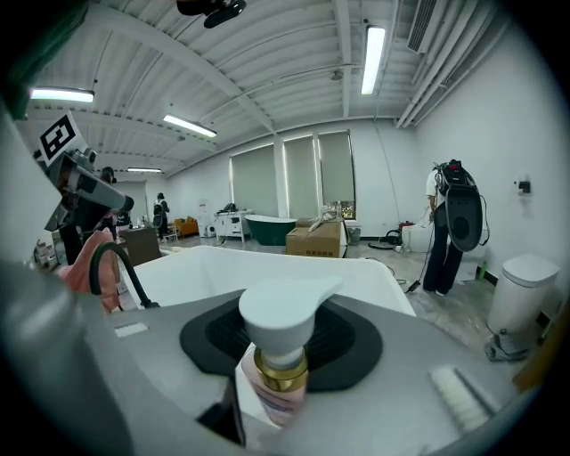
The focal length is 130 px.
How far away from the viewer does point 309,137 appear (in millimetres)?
3091

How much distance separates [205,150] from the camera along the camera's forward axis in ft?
13.236

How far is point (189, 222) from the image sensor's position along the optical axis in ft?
15.662

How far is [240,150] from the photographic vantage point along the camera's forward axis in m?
3.728

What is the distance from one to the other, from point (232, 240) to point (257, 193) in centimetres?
155.4

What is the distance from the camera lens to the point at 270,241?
298.7 cm

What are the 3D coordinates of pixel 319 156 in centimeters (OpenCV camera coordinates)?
(89.2, -161.3, 304.8)

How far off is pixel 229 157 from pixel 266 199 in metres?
1.909

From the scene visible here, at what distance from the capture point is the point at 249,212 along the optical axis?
12.571 feet

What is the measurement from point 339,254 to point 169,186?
7219 millimetres

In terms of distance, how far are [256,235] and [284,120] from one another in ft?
9.792

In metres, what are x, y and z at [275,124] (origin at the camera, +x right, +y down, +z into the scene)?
(-0.183, -2.556, 3.067)

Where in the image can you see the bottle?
(282,354)

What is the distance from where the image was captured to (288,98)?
7.080 ft

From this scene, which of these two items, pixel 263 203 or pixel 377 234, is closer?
pixel 377 234

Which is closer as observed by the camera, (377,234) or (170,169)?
(377,234)

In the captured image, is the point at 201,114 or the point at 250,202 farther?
the point at 250,202

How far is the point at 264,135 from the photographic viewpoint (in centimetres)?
332.4
